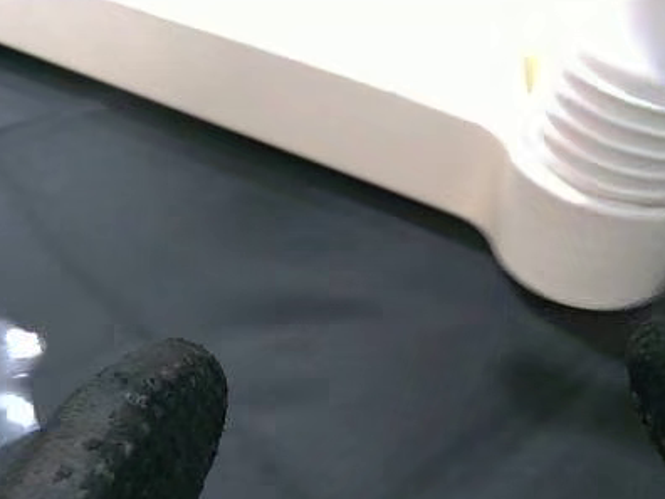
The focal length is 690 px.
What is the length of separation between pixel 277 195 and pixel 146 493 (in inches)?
7.01

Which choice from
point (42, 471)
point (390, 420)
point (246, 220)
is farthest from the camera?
point (246, 220)

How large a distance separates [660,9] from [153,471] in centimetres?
15.8

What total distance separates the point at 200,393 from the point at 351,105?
17.7 centimetres

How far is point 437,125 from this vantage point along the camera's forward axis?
9.28 inches

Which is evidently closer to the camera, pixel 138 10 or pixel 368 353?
pixel 368 353

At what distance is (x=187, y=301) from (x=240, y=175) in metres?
0.06

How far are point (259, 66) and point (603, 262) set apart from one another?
0.15 m

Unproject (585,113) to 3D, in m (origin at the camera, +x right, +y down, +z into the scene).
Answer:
(0.069, -0.037, 0.184)

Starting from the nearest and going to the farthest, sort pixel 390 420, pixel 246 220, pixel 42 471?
pixel 42 471 → pixel 390 420 → pixel 246 220

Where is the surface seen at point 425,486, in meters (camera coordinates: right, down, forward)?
(0.023, 0.057, 0.163)

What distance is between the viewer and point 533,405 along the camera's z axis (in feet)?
0.59

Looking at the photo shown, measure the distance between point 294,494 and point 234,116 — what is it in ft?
0.55

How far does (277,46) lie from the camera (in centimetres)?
26.4

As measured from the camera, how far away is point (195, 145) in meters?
0.27

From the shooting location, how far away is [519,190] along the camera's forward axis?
0.21 meters

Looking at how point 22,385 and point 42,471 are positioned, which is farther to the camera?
point 22,385

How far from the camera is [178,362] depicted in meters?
0.09

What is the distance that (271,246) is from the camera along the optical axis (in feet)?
0.74

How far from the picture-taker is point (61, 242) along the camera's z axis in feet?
0.74

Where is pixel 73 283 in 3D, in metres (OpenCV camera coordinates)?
(-0.078, 0.010, 0.214)

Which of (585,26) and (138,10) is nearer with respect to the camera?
(585,26)

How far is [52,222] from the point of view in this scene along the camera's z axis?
23.5 centimetres
